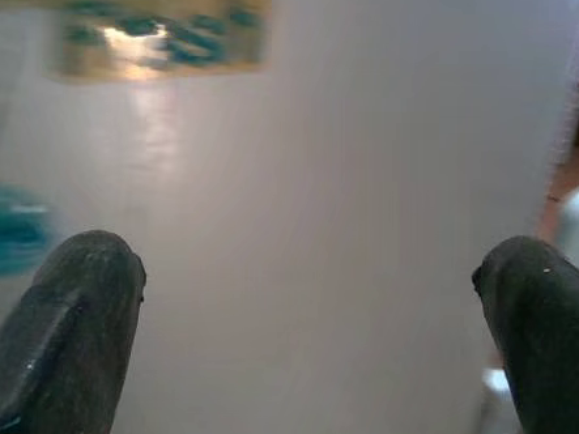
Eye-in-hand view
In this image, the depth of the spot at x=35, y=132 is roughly 24.6 cm.
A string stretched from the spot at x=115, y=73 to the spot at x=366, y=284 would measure 21.3 cm.
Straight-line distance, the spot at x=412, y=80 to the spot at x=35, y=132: 19.5 cm.
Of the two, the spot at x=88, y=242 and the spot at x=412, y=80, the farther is the spot at x=412, y=80.
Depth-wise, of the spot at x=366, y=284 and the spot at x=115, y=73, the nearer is the spot at x=115, y=73.
